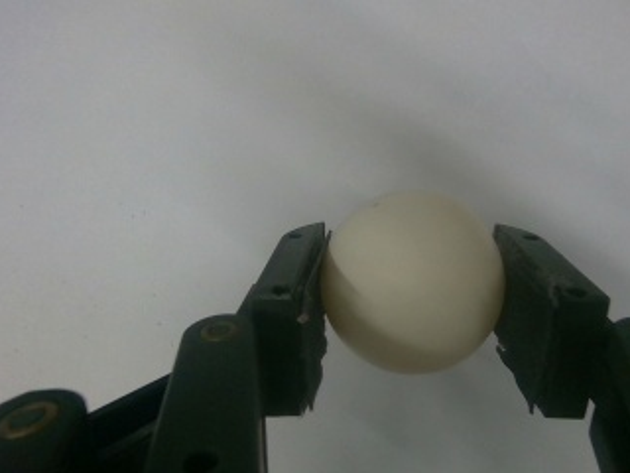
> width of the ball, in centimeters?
3.7
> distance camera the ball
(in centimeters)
8.2
